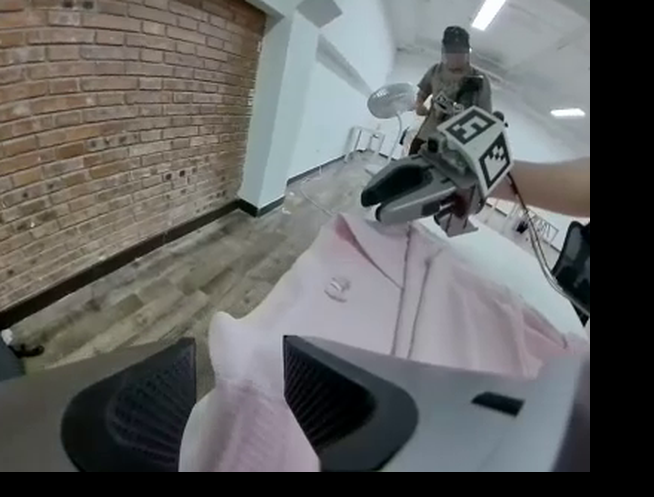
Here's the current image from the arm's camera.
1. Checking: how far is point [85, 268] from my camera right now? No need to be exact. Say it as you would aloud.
Seventy-six centimetres
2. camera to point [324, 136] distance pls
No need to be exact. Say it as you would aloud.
Two hundred eighty centimetres
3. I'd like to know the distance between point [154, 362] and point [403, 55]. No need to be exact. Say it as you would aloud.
Six hundred eighty-one centimetres
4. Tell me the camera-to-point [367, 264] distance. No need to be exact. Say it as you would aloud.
Twenty-six centimetres
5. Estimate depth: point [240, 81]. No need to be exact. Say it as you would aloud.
One hundred fifteen centimetres
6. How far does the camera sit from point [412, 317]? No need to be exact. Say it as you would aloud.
Twenty centimetres
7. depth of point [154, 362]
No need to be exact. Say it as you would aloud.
Six centimetres
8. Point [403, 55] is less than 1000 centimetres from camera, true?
Yes
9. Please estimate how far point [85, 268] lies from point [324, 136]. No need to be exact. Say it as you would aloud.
Two hundred eighty-six centimetres
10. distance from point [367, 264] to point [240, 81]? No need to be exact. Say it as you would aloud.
One hundred thirty-six centimetres
